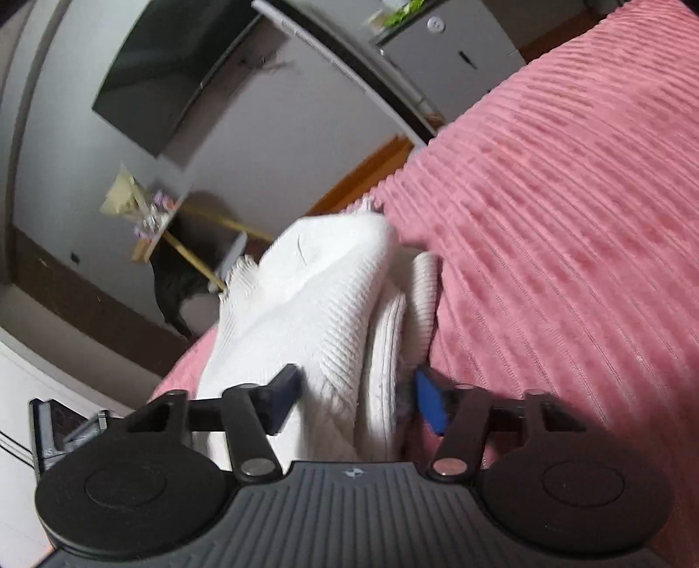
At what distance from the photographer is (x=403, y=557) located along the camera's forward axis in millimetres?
36

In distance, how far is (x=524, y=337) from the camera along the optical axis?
0.473 ft

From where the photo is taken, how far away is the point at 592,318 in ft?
0.402

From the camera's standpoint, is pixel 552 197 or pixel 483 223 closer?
pixel 552 197

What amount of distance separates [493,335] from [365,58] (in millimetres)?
1269

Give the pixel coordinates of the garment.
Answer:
[315, 289]

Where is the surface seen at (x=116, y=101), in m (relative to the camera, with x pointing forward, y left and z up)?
(1.080, 1.197, 0.979)

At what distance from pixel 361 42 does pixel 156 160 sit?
124.0cm

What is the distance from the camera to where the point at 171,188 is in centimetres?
159.4

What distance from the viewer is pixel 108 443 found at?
5.1 cm

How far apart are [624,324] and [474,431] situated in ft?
0.333

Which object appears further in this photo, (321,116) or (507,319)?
(321,116)

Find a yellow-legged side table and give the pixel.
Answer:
(157, 219)

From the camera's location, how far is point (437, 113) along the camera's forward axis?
103.7cm

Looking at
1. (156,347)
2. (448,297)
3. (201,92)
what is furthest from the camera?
(156,347)

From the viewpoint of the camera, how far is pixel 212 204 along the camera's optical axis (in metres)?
1.694

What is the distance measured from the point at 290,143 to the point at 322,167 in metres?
0.214

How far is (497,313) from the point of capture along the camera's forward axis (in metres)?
0.161

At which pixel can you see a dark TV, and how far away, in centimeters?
(171, 74), 105.9 centimeters

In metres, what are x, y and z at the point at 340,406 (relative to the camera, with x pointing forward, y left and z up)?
(0.121, 0.006, -0.043)
